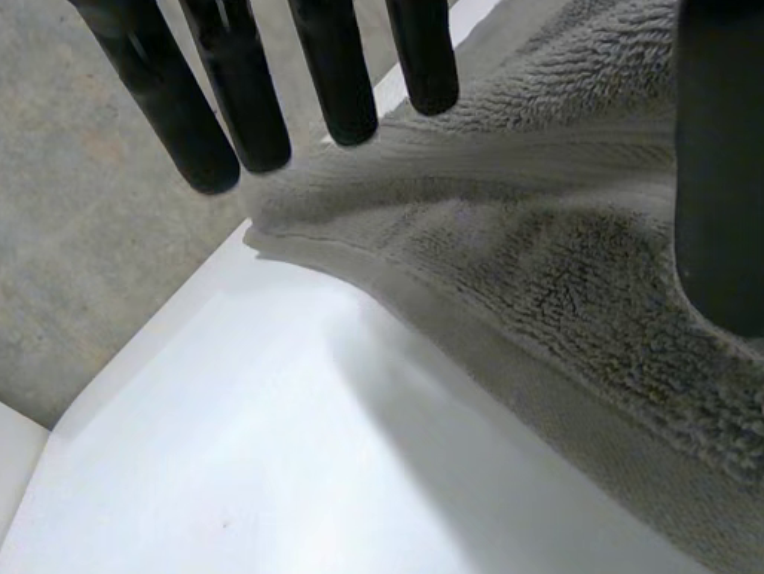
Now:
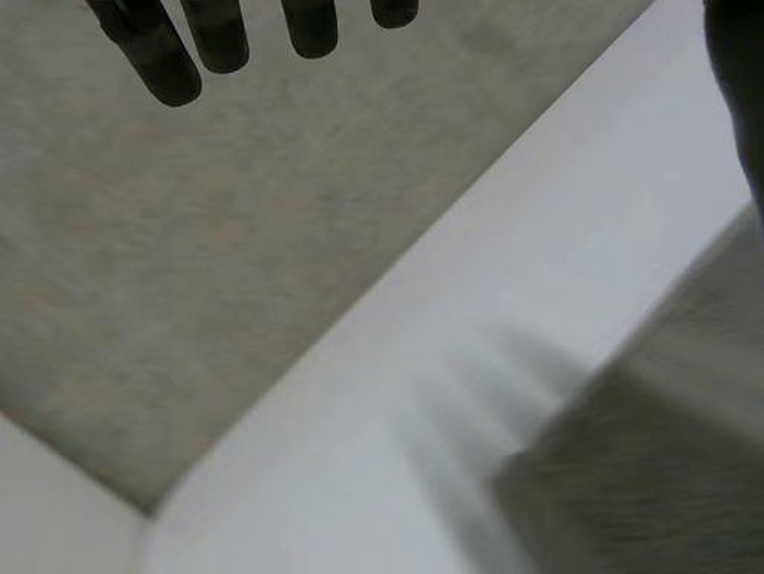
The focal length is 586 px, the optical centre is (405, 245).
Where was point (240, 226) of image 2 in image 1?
[126, 139]
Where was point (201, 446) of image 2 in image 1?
[100, 359]
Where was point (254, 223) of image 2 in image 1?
[142, 136]
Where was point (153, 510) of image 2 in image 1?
[53, 424]
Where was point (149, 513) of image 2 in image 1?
[48, 427]
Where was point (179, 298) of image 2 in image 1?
[67, 211]
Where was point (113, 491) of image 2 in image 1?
[10, 404]
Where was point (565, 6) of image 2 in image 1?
out of view
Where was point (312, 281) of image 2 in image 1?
[205, 194]
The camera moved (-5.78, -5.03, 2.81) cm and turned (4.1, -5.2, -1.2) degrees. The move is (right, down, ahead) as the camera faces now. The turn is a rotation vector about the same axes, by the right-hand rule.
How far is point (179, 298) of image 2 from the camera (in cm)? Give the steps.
Match in image 1: (67, 211)
Lens distortion: small
Corrected for the turn = (67, 211) rotated by (-4.1, 5.2, 1.2) degrees = (135, 247)
Shift in y = 247 - 298 = -51 px
Pixels from centre = 247 - 245 = 2 px
Depth = (focal length · move down - pixels from centre · move ahead) / shift = (586 · (-5.03) - 2 · 2.81) / (-51) = (-2947.58 - 5.62) / (-51) = -2953.2 / (-51) = 57.9 cm
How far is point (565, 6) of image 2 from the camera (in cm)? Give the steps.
Match in image 1: out of view, so can't triangulate
Depth by eye ≈ 63.7 cm
